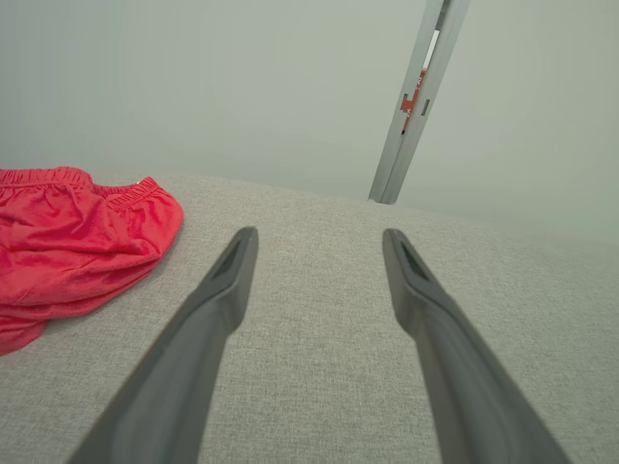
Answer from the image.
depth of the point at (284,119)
about 0.696 meters

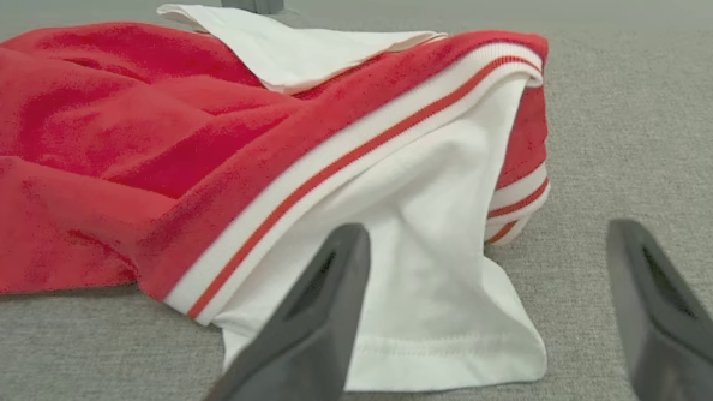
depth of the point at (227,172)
about 0.209 meters

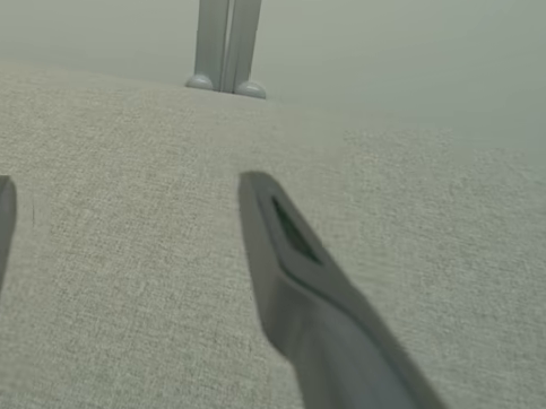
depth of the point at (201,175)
about 0.337 meters

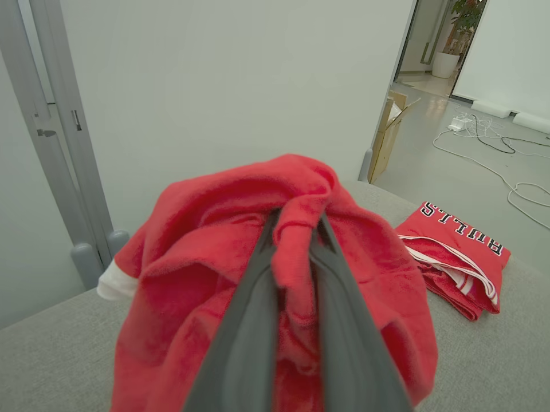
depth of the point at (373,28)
about 0.800 meters

